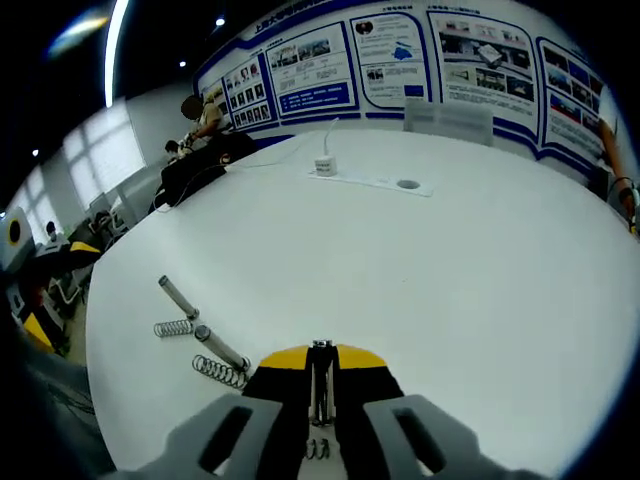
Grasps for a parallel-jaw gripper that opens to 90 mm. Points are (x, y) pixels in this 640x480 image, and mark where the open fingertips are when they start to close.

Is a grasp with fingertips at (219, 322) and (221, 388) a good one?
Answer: Yes

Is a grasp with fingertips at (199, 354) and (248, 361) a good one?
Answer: Yes

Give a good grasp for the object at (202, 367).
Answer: [[204, 386], [219, 319]]

